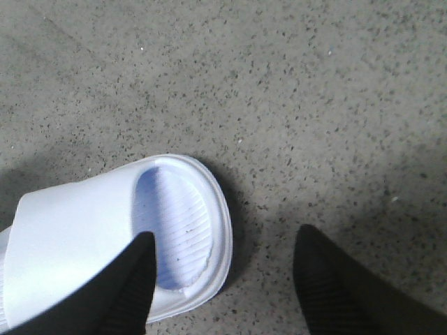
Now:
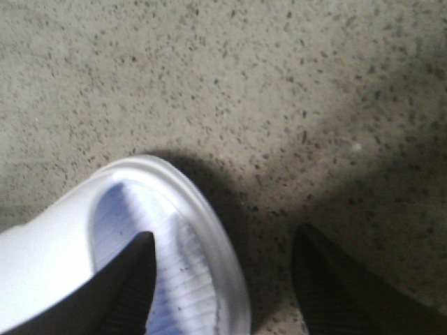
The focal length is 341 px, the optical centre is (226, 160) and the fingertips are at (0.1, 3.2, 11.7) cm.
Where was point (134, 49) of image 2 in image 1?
[186, 89]
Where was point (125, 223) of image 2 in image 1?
[152, 197]
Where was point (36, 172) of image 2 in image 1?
[79, 158]
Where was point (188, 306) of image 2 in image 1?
[185, 256]
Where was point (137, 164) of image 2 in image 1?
[175, 156]
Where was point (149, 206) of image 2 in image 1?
[174, 187]
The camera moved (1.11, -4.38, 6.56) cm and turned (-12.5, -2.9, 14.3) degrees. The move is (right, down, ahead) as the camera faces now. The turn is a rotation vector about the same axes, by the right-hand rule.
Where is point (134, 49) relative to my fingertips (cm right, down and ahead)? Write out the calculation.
Same point in image 1: (186, 89)
Lens distortion: small
With the camera's turn undone = (186, 89) rotated by (12.5, 2.9, -14.3) degrees = (174, 19)
Parallax in x = 174 - 134 = 40 px
Pixels from centre = 174 - 226 = -52 px
Depth = (focal length · move right - pixels from centre · move ahead) / parallax = (341 · 1.11 - (-52) · 6.56) / 40 = (378.51 - (-341.12)) / 40 = 719.63 / 40 = 18.0 cm
Right of the camera = (x - centre x) · depth / focal length = (134 - 226) · 18.0 / 341 = -4.9 cm
Down from the camera = (y - centre y) · depth / focal length = (49 - 160) · 18.0 / 341 = -5.9 cm
From the fingertips = (right, down, depth) - fingertips = (-4.9, -5.9, 18.0) - (0.1, 3.2, 11.7) = (-5.0, -9.1, 6.3) cm
Would closing now pinch that exact spot? no
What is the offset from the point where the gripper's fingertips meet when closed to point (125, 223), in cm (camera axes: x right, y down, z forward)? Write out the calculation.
Same point in image 1: (152, 197)
Lens distortion: small
With the camera's turn undone = (152, 197) rotated by (12.5, 2.9, -14.3) degrees = (172, 138)
Parallax in y = 138 - 223 = -85 px
Pixels from centre = 138 - 160 = -22 px
Depth = (focal length · move down - pixels from centre · move ahead) / parallax = (341 · (-4.38) - (-22) · 6.56) / (-85) = (-1493.58 - (-144.32)) / (-85) = -1349.26 / (-85) = 15.9 cm
Right of the camera = (x - centre x) · depth / focal length = (125 - 226) · 15.9 / 341 = -4.7 cm
Down from the camera = (y - centre y) · depth / focal length = (223 - 160) · 15.9 / 341 = 2.9 cm
From the fingertips = (right, down, depth) - fingertips = (-4.7, 2.9, 15.9) - (0.1, 3.2, 11.7) = (-4.8, -0.3, 4.2) cm
Would closing now pinch that exact spot? no
